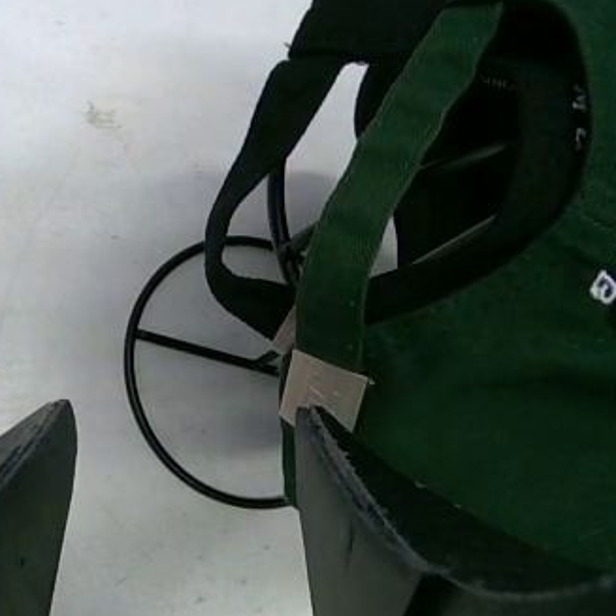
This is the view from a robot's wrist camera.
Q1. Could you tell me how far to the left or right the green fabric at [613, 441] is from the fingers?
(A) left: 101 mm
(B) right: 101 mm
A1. (B) right: 101 mm

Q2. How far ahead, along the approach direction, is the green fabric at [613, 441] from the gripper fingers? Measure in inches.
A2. 0.4 in

